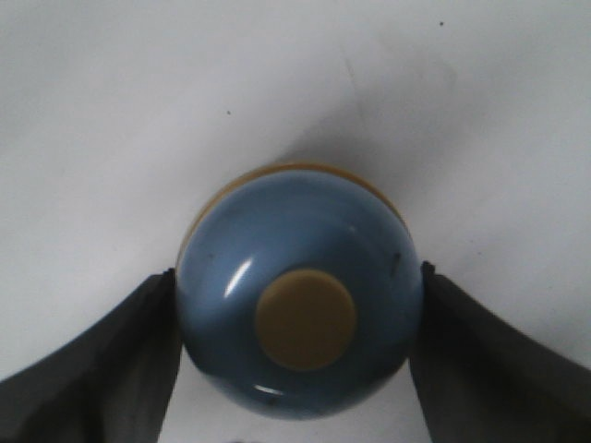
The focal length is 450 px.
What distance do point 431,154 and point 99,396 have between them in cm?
12.1

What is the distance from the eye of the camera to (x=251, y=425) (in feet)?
0.479

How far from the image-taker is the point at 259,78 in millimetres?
155

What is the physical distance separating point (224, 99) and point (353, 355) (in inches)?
3.85

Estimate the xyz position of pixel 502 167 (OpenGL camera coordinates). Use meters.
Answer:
(0.070, 0.011, -0.154)

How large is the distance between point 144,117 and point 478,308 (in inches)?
4.66

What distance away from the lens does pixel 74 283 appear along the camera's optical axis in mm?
149

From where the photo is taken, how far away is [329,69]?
15.6cm

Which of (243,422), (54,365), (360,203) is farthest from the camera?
(243,422)

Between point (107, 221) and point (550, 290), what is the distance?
0.148 metres

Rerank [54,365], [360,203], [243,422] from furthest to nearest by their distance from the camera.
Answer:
[243,422]
[360,203]
[54,365]

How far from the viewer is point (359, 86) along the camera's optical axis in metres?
0.155

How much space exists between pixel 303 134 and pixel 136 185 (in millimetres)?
59

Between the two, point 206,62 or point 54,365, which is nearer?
point 54,365

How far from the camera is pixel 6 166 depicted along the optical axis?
0.152m

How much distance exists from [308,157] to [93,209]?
74mm

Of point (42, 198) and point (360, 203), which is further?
point (42, 198)

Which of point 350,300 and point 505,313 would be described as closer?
point 350,300

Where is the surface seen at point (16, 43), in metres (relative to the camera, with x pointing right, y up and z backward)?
(-0.095, 0.053, -0.155)

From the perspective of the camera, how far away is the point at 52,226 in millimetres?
151

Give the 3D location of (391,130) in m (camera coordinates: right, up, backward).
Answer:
(0.033, 0.024, -0.154)

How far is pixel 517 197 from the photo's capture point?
6.04 inches

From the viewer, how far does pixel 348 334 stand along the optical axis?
8.9cm
